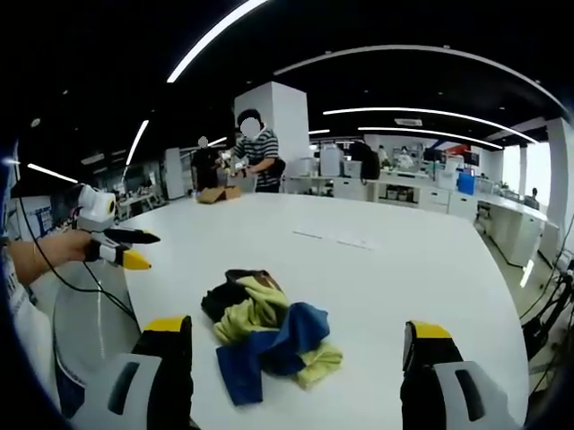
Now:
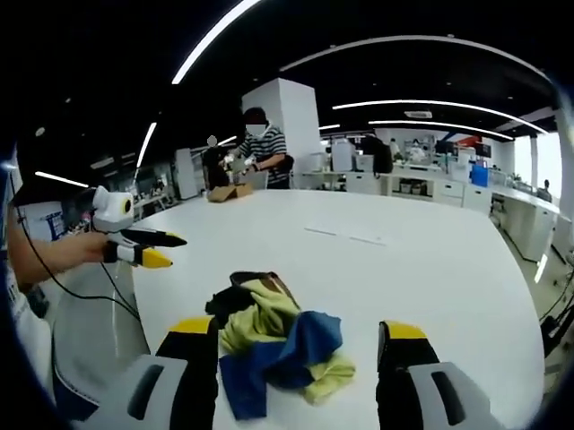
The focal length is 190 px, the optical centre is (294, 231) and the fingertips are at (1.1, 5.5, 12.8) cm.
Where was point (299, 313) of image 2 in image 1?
[290, 305]
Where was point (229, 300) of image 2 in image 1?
[224, 295]
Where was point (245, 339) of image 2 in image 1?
[241, 329]
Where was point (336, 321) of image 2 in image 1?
[324, 314]
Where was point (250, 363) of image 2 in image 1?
[247, 351]
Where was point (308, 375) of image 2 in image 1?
[299, 362]
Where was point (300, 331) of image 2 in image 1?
[292, 322]
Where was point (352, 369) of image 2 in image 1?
[339, 356]
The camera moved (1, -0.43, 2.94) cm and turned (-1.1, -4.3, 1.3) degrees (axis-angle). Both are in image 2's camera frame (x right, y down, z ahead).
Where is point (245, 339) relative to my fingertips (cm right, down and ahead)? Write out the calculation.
Match in image 1: (241, 329)
Lens distortion: too large to triangulate
Depth ≈ 21.2 cm
Right of the camera ≈ -6.4 cm
Down from the camera ≈ 13.9 cm
From the fingertips = (right, down, depth) − fingertips = (-6.4, 13.9, 21.2) − (1.1, 5.5, 12.8) = (-7.5, 8.4, 8.4) cm
Between the fingers? no
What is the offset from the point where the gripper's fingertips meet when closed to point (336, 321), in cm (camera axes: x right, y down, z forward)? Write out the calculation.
Match in image 1: (324, 314)
Lens distortion: too large to triangulate
Depth ≈ 23.2 cm
Right of the camera ≈ 5.6 cm
Down from the camera ≈ 12.2 cm
From the fingertips = (right, down, depth) − fingertips = (5.6, 12.2, 23.2) − (1.1, 5.5, 12.8) = (4.5, 6.7, 10.4) cm
Between the fingers? no
